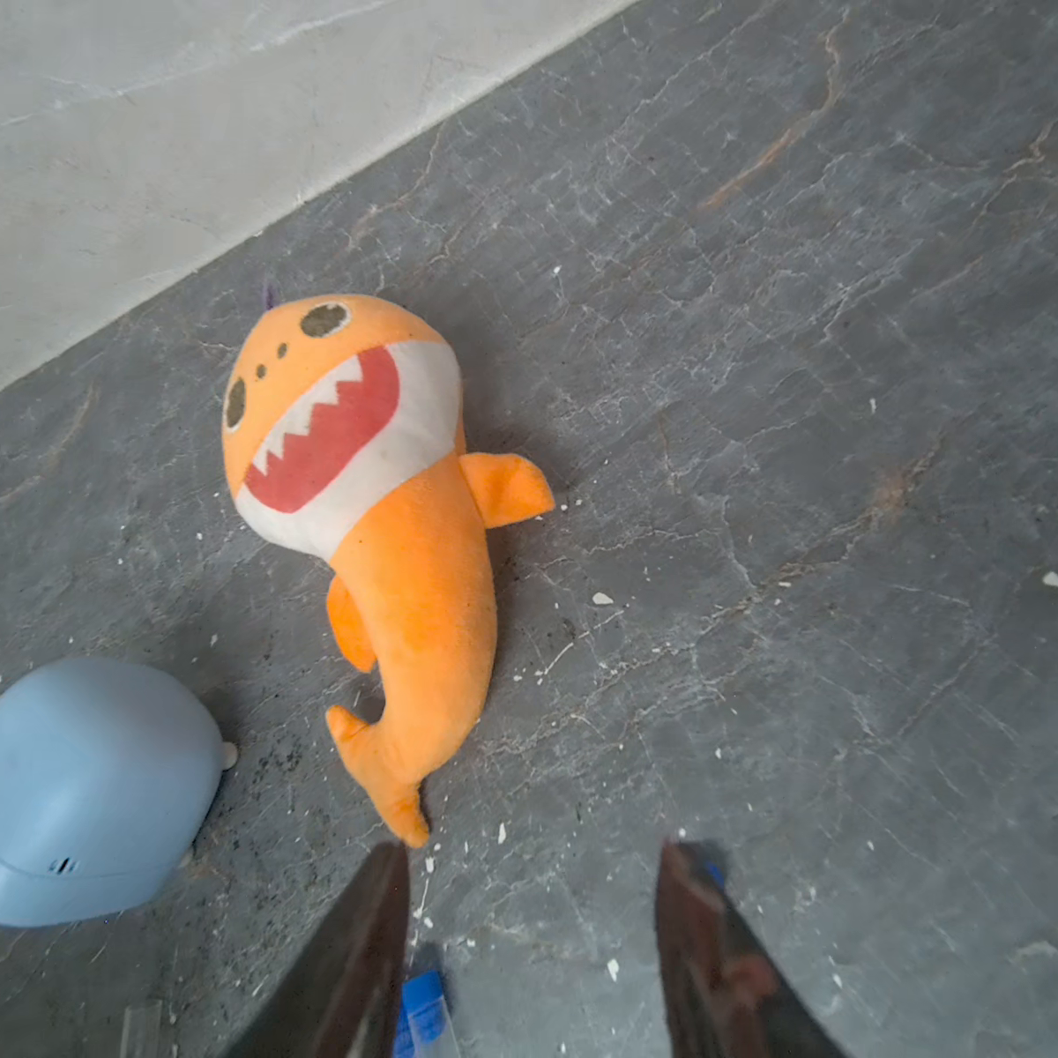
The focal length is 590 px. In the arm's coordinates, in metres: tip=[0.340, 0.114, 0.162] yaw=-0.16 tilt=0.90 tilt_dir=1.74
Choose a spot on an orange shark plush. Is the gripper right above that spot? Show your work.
Orange shark plush: pixel (353, 479)
Spot straight below the gripper: (690, 818)
Gap right in the picture: about -0.109 m
Gap up in the picture: about 0.114 m
Picture right, in the arm's axes = (cos(yaw), sin(yaw)) = (cos(-0.16), sin(-0.16)) = (0.987, -0.159)
Picture up, in the arm's axes = (-sin(yaw), cos(yaw)) = (0.159, 0.987)
Move = gap right * picture right + gap up * picture up = -0.109 * (0.987, -0.159) + 0.114 * (0.159, 0.987) = (-0.089, 0.130) m
Goal = tip + move = (0.340, 0.114) + (-0.089, 0.130) = (0.251, 0.244) m
Distance to move = sqrt((-0.089)^2 + 0.130^2) = 0.158 m
Lined up (within 0.02 m)? 0.158 >= 0.02, so no
